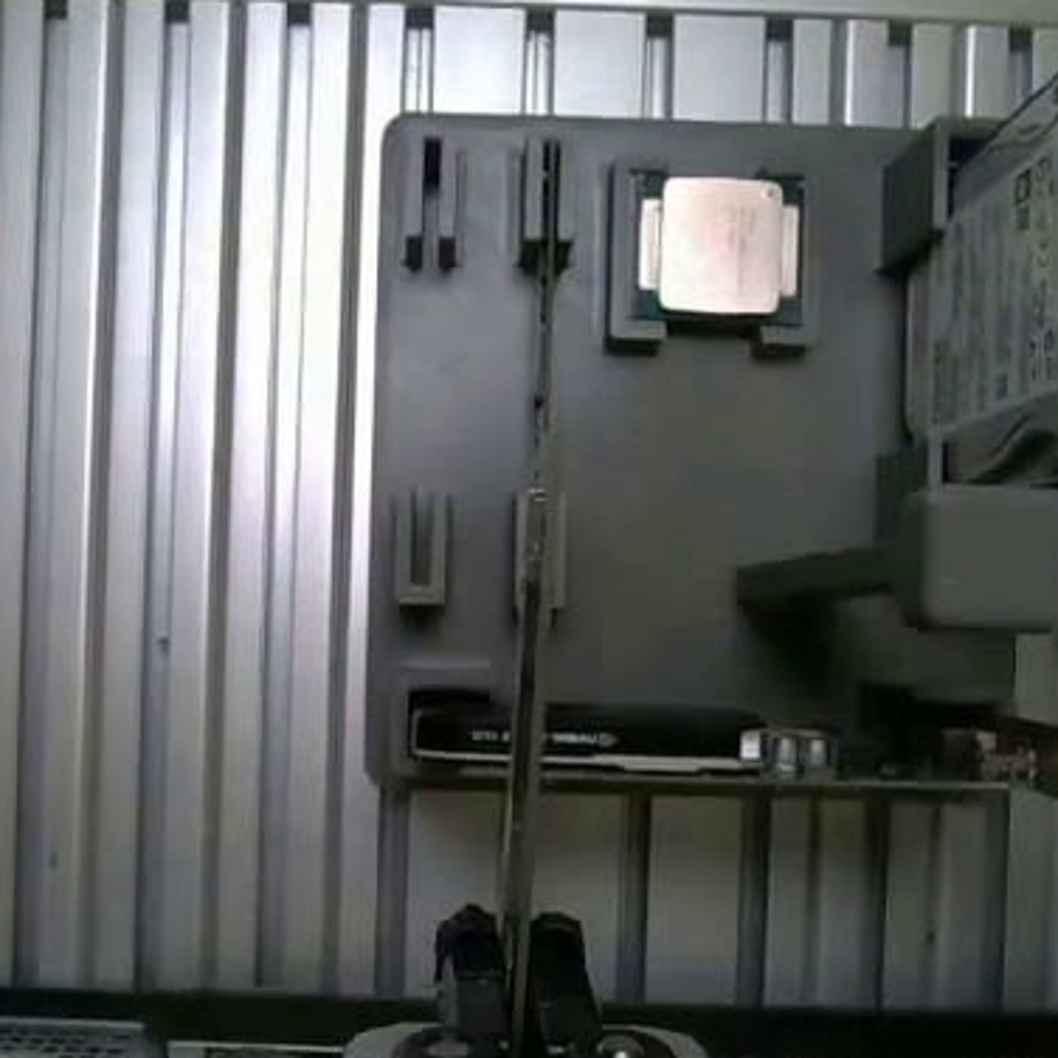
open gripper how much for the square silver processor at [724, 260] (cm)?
3.9

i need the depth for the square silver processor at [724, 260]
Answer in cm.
33.6

